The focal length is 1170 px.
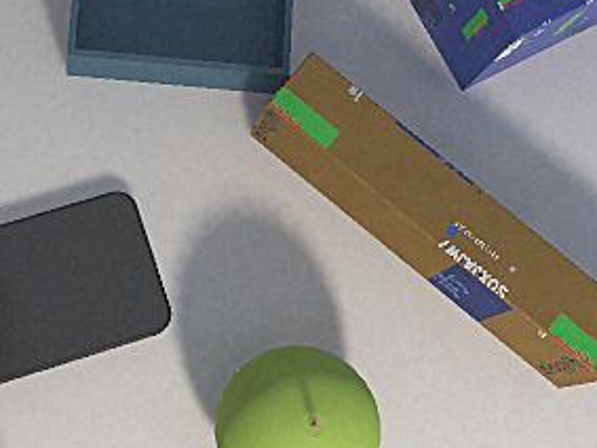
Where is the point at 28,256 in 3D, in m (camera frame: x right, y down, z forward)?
(-0.129, 0.016, 0.551)

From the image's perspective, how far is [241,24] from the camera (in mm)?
604

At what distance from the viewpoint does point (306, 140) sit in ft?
1.808

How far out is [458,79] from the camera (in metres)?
0.619

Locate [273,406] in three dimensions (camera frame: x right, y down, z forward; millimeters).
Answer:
(-11, 78, 503)

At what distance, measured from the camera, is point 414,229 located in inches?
21.77

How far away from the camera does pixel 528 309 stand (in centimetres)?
55.1

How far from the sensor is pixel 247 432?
504 millimetres

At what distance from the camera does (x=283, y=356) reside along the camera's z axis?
0.521 meters

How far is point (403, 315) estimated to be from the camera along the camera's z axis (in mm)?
591

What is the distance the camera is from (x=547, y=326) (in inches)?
21.72
